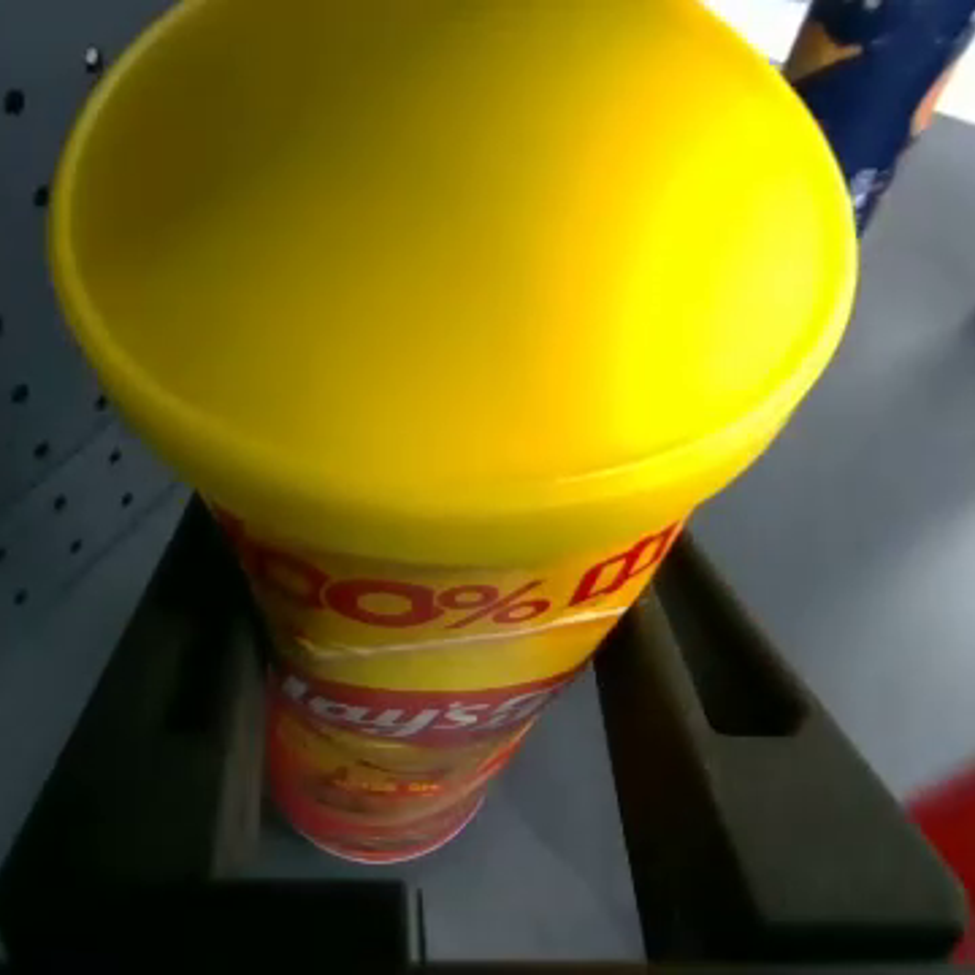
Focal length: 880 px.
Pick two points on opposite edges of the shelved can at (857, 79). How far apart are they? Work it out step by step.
Actual size ≈ 6.6 cm
Edge pixels: (794, 45), (930, 119)
Size in the image = √((930 − 794)² + (119 − 45)²) = 155 px
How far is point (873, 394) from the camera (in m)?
0.368
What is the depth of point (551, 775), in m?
0.267
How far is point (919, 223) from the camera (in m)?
0.446
